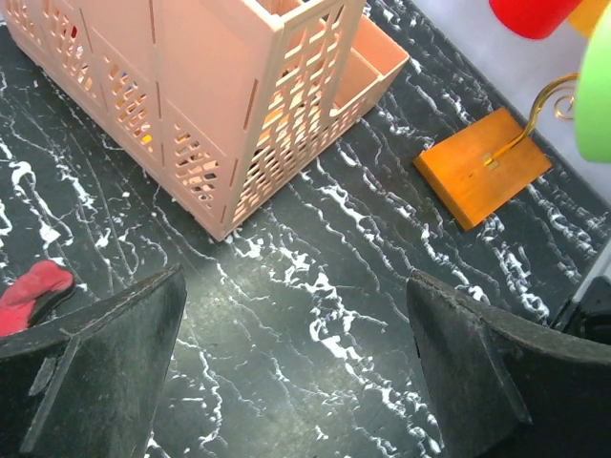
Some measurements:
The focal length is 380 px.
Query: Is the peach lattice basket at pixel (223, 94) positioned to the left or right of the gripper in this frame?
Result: left
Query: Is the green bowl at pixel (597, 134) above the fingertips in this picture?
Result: yes
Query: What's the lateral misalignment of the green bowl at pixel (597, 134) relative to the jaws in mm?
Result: right by 146
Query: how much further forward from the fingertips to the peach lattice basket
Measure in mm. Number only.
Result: 117
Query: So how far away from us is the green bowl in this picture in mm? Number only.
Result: 179
